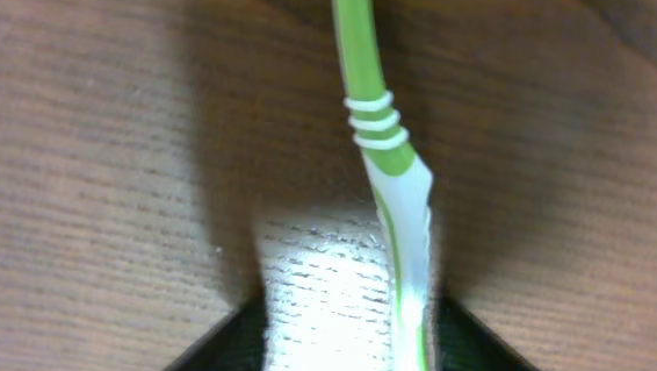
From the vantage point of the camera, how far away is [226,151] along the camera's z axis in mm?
79

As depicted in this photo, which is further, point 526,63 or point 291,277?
point 291,277

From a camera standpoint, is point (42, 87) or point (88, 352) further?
point (88, 352)

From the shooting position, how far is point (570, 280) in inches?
3.57

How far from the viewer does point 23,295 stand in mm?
96

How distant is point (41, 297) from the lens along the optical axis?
0.313 ft

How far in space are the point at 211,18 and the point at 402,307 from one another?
75 mm

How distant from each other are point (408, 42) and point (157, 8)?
0.046m

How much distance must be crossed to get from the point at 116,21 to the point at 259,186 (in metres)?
0.040

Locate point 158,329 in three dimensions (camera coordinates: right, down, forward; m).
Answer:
(-0.044, 0.037, 0.099)

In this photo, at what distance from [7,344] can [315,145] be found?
10.0 centimetres

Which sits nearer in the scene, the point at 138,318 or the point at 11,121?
the point at 11,121

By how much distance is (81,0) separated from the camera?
68mm

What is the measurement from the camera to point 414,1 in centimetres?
6.6

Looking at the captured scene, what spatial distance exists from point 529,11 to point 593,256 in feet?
0.196

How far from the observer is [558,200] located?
0.082 meters

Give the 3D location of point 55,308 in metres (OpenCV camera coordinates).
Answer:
(-0.069, 0.031, 0.097)

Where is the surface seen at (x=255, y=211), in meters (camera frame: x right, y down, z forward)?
(-0.016, 0.006, 0.084)

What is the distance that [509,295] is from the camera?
9.3 centimetres

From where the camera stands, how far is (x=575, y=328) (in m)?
0.097

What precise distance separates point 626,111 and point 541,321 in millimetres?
55
